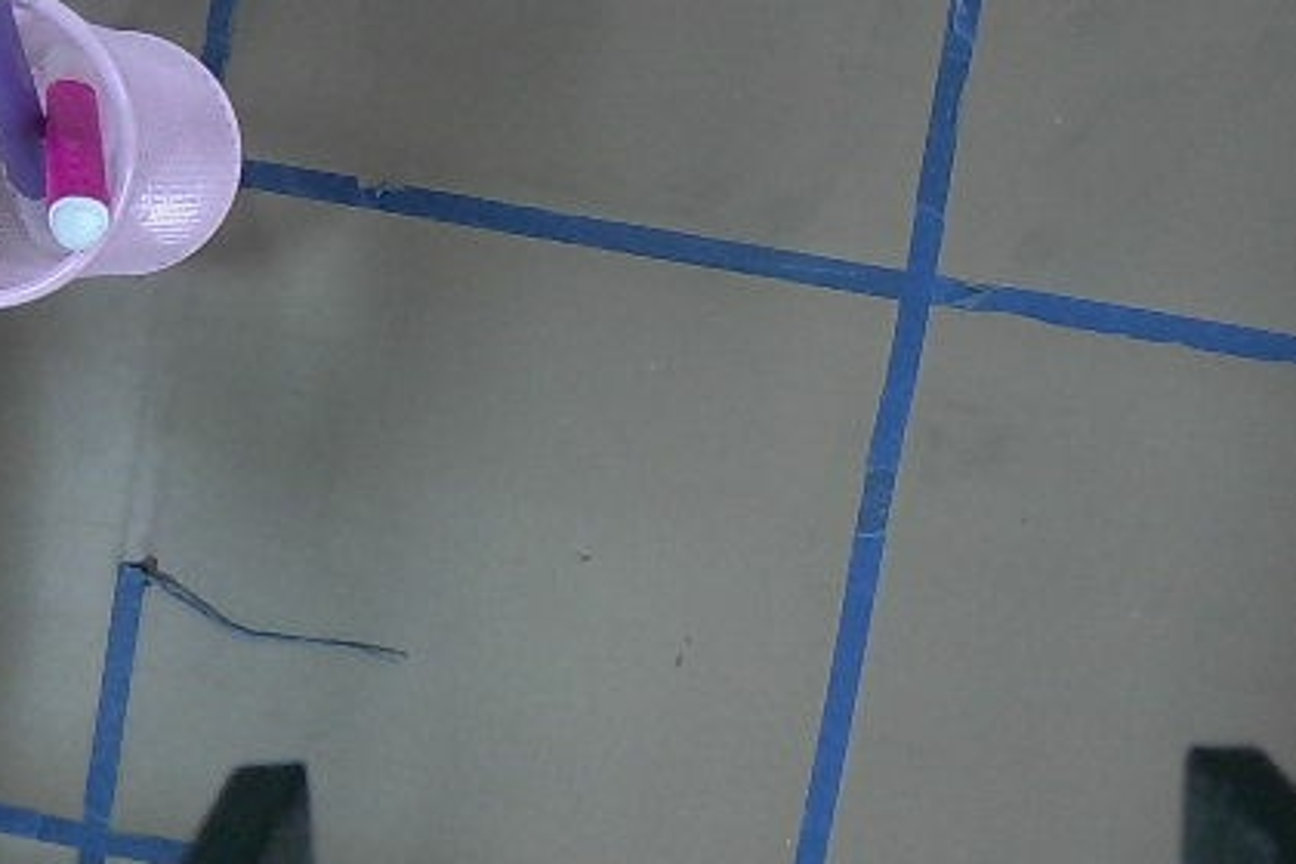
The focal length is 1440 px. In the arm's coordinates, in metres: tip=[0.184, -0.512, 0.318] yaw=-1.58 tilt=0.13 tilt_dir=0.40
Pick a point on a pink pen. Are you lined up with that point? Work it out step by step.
Pink pen: at (75, 146)
Spot straight below the gripper: (726, 454)
Error right in the image ≈ -0.178 m
Error up in the image ≈ 0.099 m
Image right, in the arm's axes = (cos(yaw), sin(yaw)) = (cos(-1.58), sin(-1.58)) = (-0.009, -1.000)
Image up, in the arm's axes = (-sin(yaw), cos(yaw)) = (1.000, -0.009)
Move = error right × image right + error up × image up = -0.178 × (-0.009, -1.000) + 0.099 × (1.000, -0.009) = (0.101, 0.177) m
Target = tip + move = (0.184, -0.512) + (0.101, 0.177) = (0.285, -0.335) m
Length of the move = √(0.101² + 0.177²) = 0.204 m
Lined up (within 0.02 m)? 0.204 ≥ 0.02, so no
